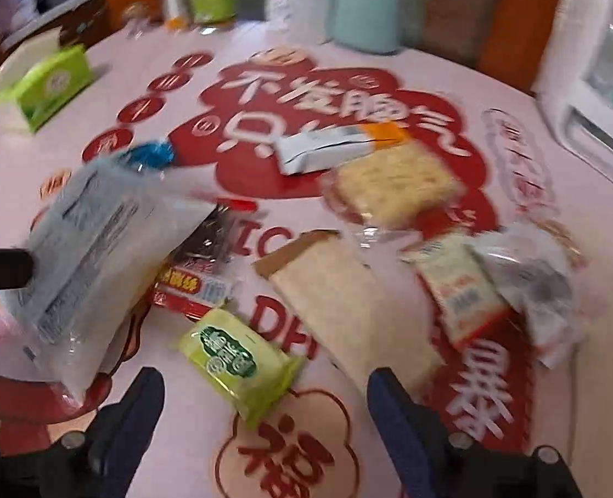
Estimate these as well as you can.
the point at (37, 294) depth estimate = 163 mm.
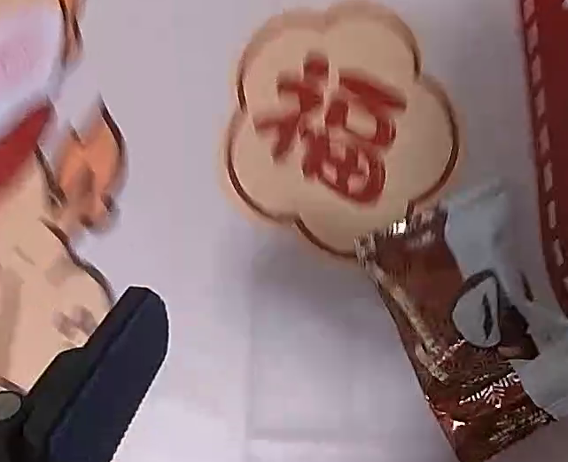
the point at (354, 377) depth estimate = 171 mm.
